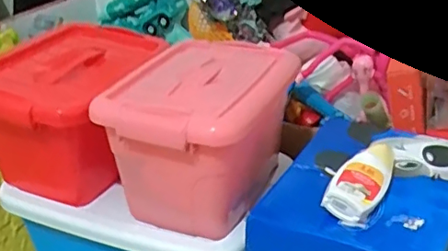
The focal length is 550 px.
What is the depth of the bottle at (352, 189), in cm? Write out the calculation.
Edge pixels: (361, 150), (361, 227)
True span ≈ 8.9 cm
Span in the image = 227 − 150 = 77 px
Depth = focal length × true span / span in the image = 550 × 8.9 / 77 = 63.6 cm
